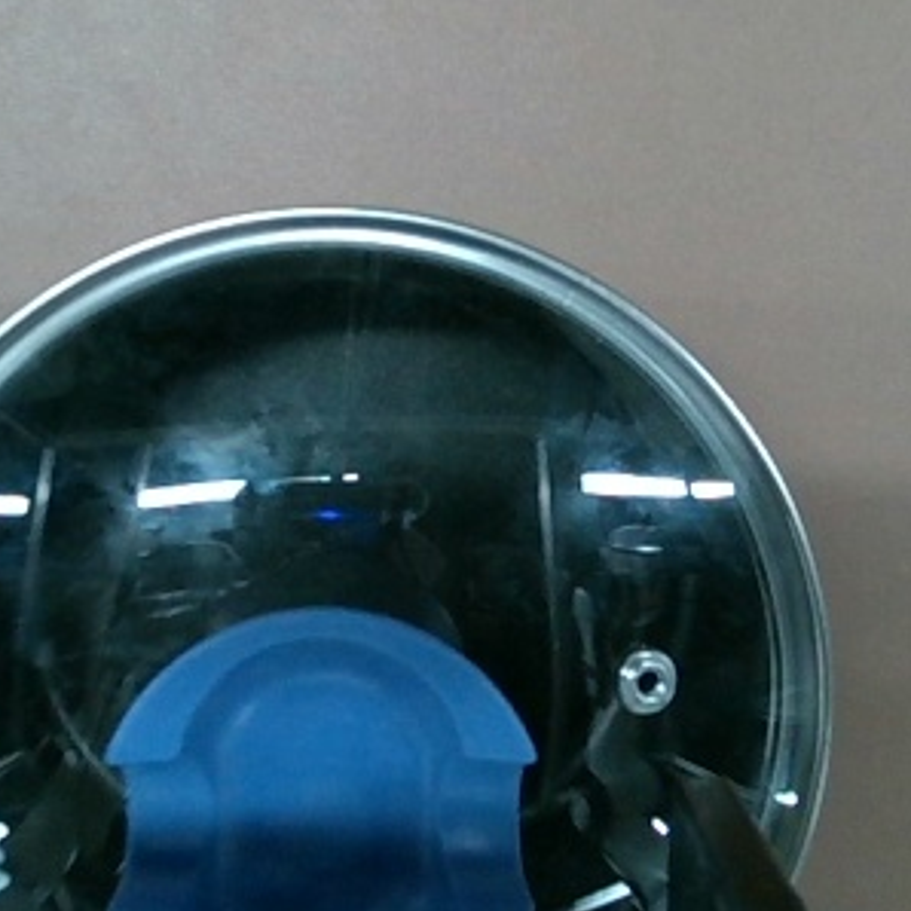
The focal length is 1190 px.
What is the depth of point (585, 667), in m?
0.203
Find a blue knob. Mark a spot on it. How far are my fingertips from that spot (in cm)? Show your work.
Where the fingertips would meet: pixel (326, 797), depth: about 16.4 cm
Blue knob: pixel (316, 826), depth: about 15.5 cm
Forward = object depth - fingertip depth = 15.5 - 16.4 = -0.9 cm
Right of the fingertips: about -0.1 cm
Down from the fingertips: about 0.1 cm
Distance = sqrt(forward^2 + right^2 + down^2) = sqrt((-0.9)^2 + (-0.1)^2 + 0.1^2) = 0.9 cm
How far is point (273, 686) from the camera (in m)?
0.158
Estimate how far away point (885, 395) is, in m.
0.288
